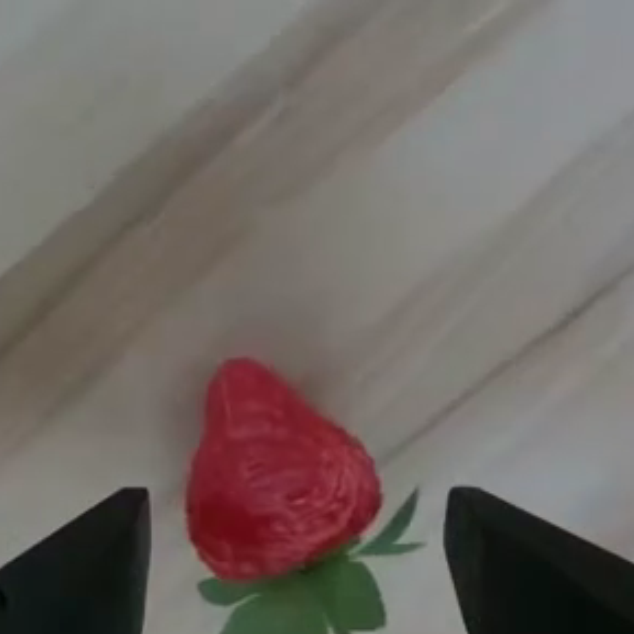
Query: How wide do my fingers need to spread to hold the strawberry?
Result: 2.7 cm.
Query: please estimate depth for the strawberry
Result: 10.5 cm.
